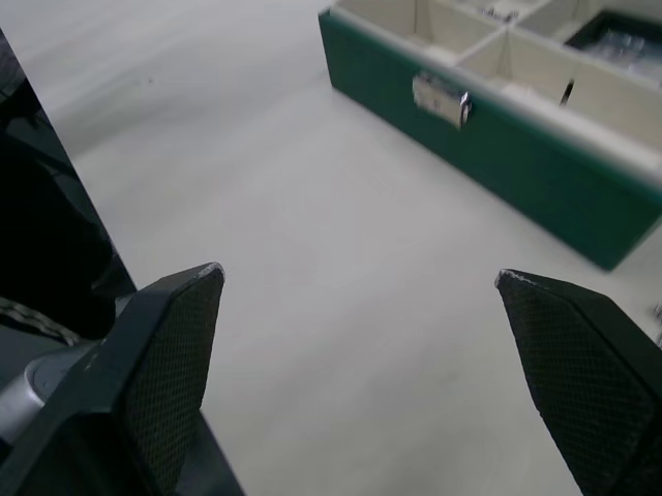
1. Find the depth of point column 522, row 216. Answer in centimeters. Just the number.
21.9
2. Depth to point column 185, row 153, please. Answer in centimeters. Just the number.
29.4
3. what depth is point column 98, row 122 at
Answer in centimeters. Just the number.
33.7
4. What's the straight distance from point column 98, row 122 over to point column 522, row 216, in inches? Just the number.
13.2
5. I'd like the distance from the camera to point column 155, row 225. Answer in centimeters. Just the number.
26.1
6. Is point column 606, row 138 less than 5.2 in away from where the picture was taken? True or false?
false
